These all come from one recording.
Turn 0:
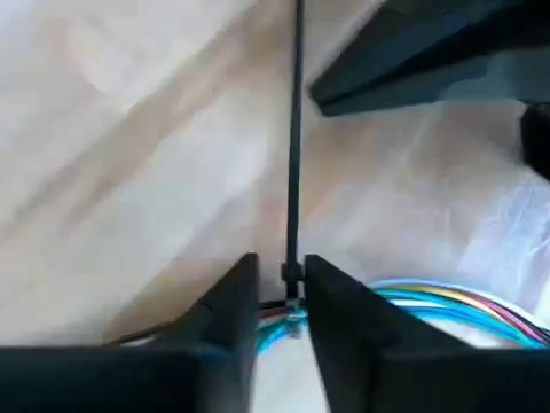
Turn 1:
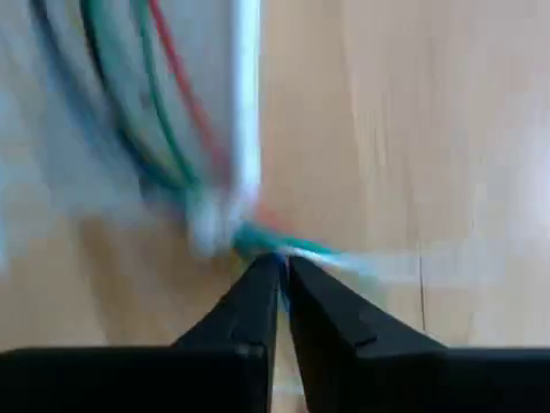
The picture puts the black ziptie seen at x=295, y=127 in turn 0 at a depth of 14 cm.
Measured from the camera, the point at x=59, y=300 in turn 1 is 10 cm away.
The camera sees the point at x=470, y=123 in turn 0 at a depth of 18 cm.
